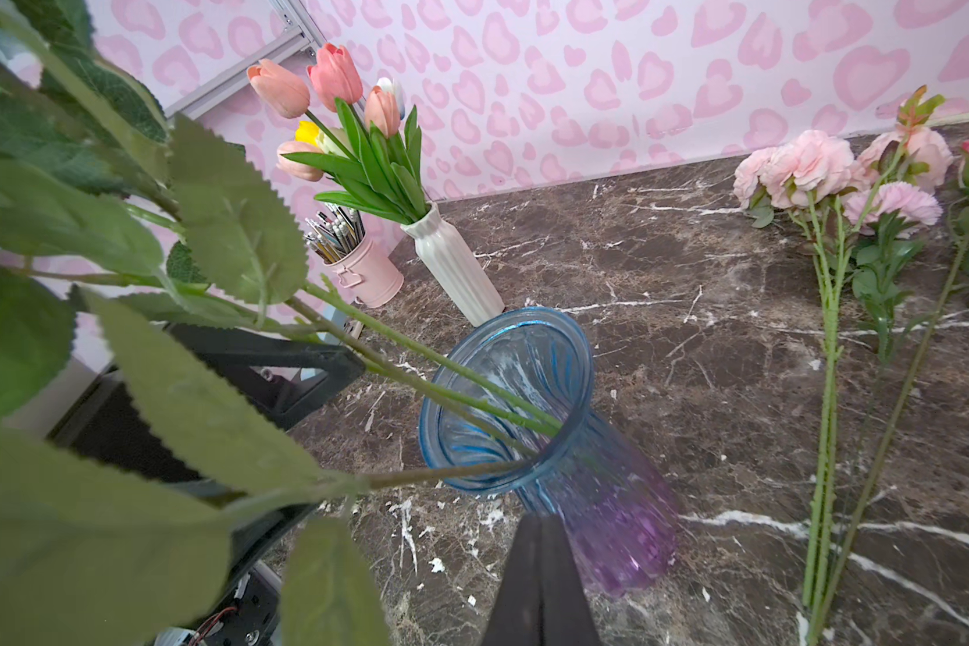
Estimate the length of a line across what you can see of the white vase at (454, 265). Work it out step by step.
True span ≈ 5.8 cm
Edge pixels: (437, 280), (472, 252)
Span in pixels = √((472 − 437)² + (280 − 252)²) = 45 px
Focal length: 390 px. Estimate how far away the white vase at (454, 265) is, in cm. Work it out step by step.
Depth = focal length × true span / span in pixels = 390 × 5.8 / 45 = 50.3 cm
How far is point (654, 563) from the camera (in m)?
0.293
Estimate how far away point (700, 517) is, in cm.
32.4
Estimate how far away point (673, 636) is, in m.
0.285
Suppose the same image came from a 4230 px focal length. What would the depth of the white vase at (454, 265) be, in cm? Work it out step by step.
Depth = focal length × true span / span in pixels = 4230 × 5.8 / 45 = 545.2 cm
